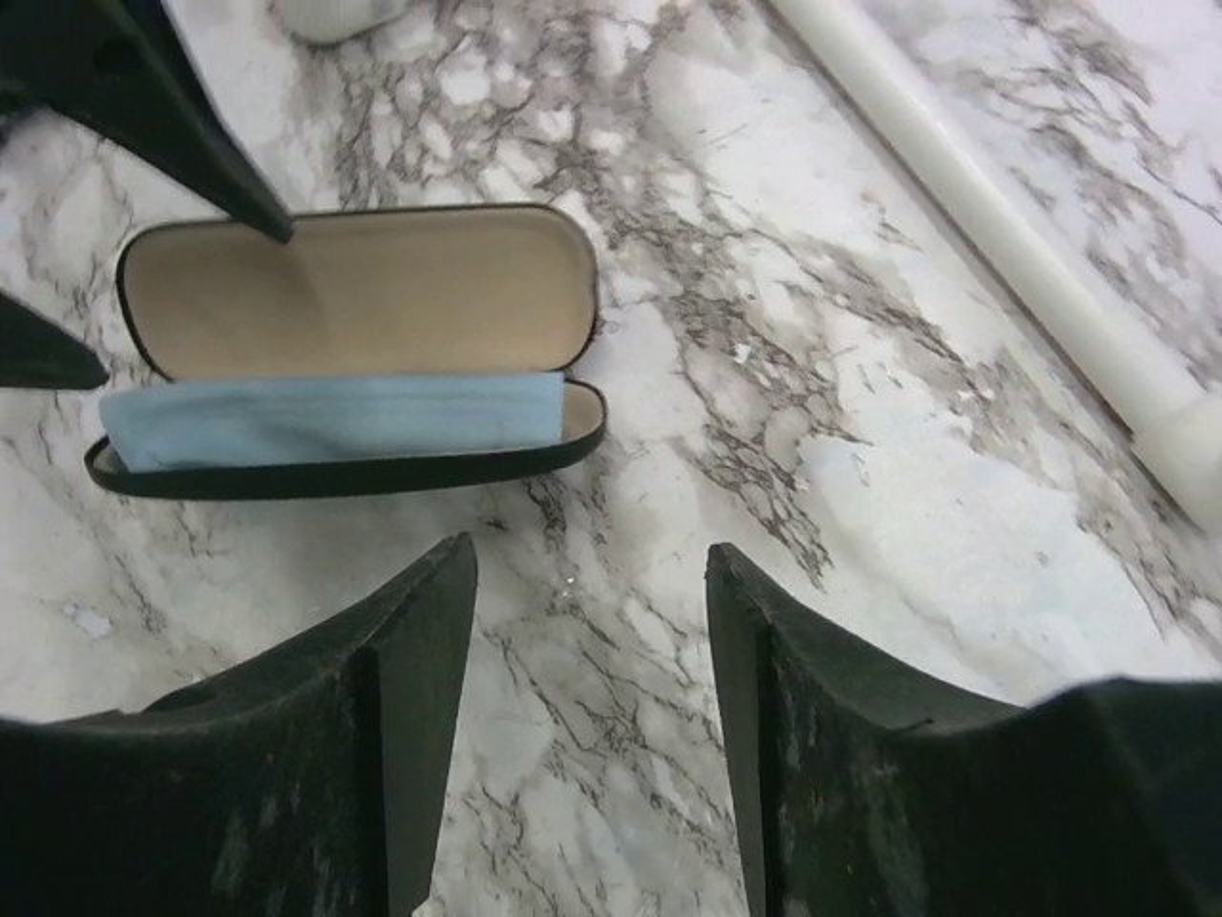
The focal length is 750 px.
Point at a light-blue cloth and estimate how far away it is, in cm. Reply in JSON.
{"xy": [316, 419], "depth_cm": 23.0}
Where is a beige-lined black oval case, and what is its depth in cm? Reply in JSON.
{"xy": [461, 291], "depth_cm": 26.7}
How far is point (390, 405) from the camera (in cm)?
23.0
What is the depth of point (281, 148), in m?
0.311
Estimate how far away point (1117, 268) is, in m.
0.305
